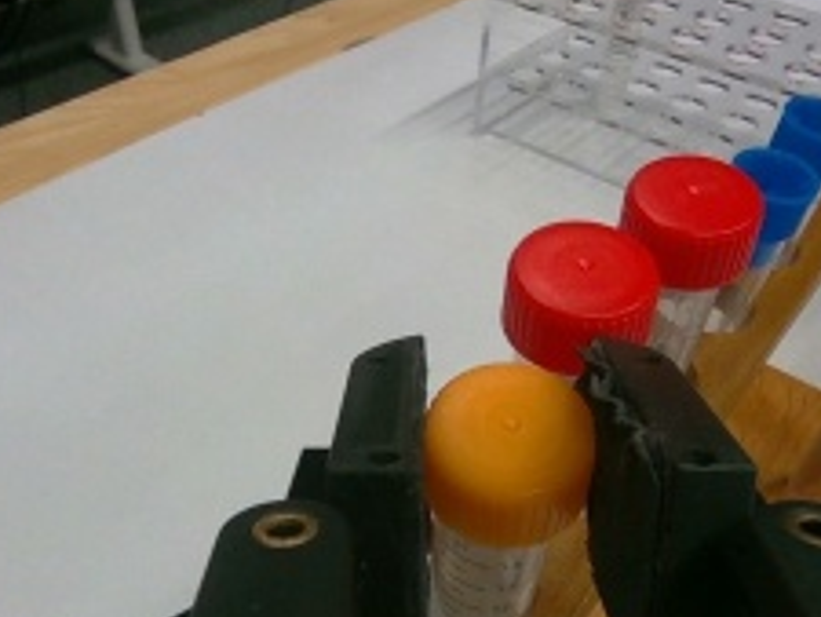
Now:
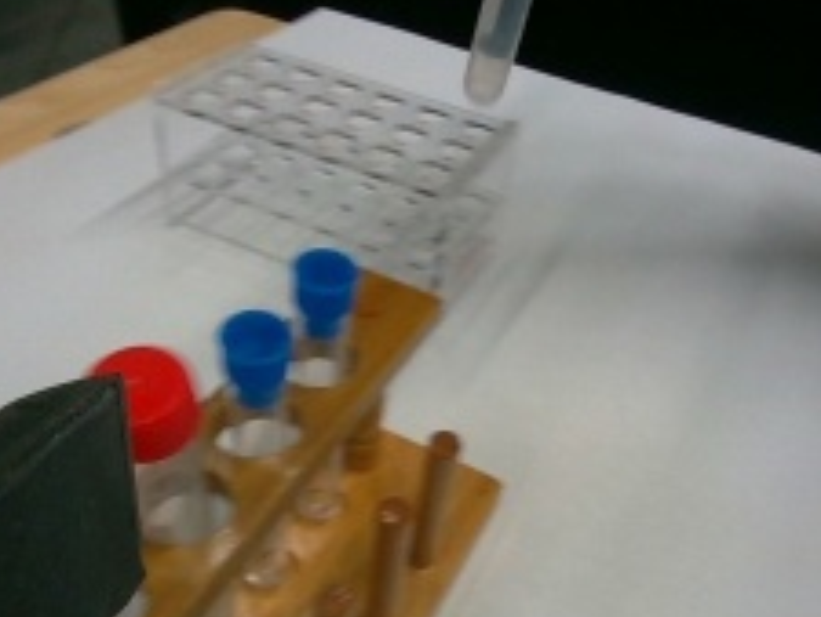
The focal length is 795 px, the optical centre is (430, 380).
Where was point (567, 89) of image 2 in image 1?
out of view
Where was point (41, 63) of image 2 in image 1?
[271, 17]
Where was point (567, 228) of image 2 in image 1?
out of view
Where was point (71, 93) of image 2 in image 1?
[356, 10]
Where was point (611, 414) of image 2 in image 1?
out of view
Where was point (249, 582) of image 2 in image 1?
hidden
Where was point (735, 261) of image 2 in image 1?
out of view
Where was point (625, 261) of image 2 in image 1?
out of view
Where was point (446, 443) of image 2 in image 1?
out of view
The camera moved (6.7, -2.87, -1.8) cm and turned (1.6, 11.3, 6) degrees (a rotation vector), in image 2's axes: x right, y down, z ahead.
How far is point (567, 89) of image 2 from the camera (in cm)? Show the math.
In image 1: out of view, so can't triangulate
Depth by eye ≈ 58.9 cm
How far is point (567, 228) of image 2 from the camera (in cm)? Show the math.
In image 1: out of view, so can't triangulate
Depth by eye ≈ 44.7 cm
